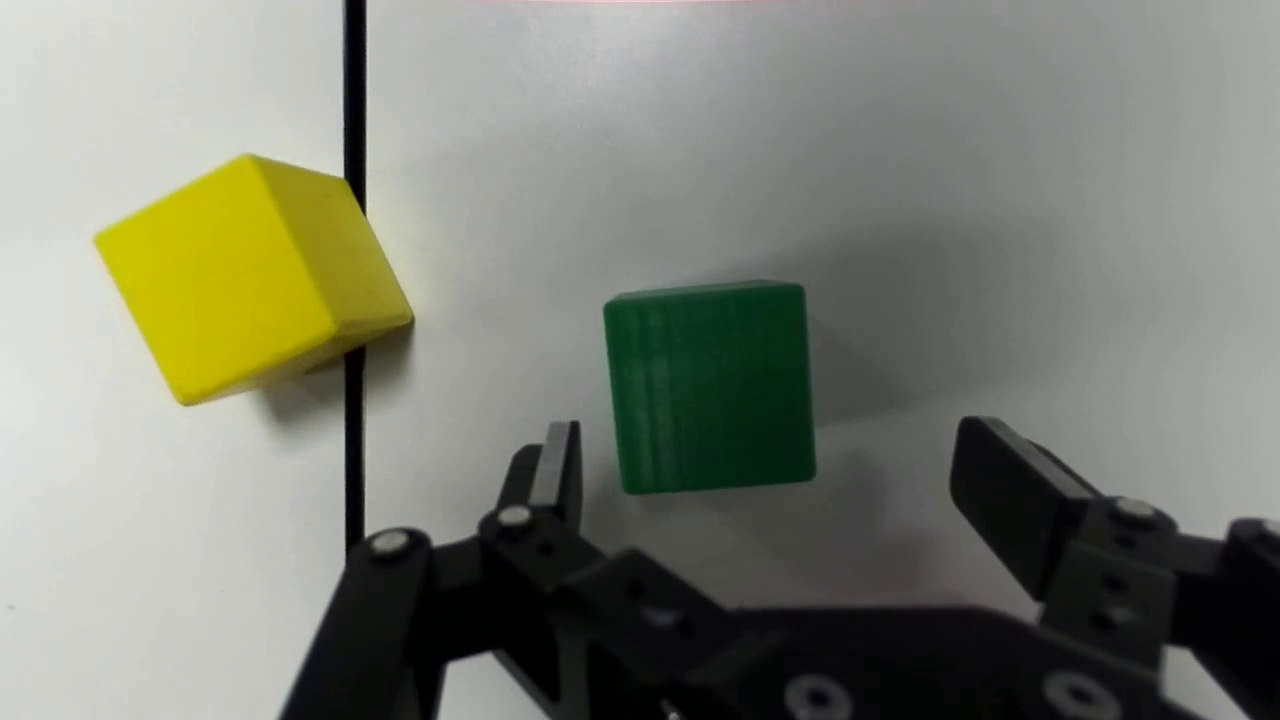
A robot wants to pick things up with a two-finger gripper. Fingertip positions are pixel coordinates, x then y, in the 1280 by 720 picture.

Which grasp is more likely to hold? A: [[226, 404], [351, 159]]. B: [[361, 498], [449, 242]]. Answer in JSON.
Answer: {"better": "A", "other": "slips"}

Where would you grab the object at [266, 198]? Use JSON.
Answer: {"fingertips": [[236, 407], [330, 148]]}

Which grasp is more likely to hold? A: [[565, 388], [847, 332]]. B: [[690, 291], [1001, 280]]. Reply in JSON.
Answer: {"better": "A", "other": "finger_hits_object"}

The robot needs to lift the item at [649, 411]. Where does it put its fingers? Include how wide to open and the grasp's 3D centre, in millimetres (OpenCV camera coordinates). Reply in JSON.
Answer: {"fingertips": [[581, 385], [829, 361]], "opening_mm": 72, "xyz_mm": [21, 4, 197]}

